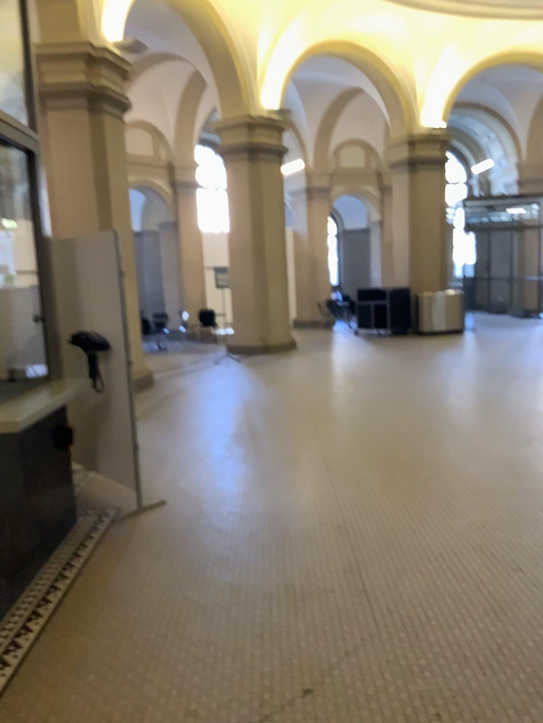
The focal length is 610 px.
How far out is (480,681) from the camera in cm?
230

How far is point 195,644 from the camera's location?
2.60 m

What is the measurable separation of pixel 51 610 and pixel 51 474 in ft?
3.13

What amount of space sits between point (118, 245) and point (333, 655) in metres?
2.87

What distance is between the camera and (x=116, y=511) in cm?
411

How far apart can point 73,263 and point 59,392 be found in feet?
3.99

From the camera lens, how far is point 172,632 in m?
2.69

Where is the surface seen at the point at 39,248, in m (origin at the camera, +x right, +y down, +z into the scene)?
(-1.66, -0.76, 4.38)

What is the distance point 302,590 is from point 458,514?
1.30 meters

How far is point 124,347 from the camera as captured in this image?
4.26m

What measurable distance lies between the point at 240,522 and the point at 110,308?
1.67 m

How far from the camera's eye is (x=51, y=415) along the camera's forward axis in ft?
12.2

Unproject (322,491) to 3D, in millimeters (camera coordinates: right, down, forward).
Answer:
(366, 970, 4273)

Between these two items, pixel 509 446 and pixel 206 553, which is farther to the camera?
pixel 509 446

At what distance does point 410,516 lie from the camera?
377 centimetres

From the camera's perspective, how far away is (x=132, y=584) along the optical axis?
312 centimetres

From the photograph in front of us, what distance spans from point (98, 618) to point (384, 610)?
4.34ft

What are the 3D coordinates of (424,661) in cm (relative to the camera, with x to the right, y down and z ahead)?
(61, 122, 242)

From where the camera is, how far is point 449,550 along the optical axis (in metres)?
3.32
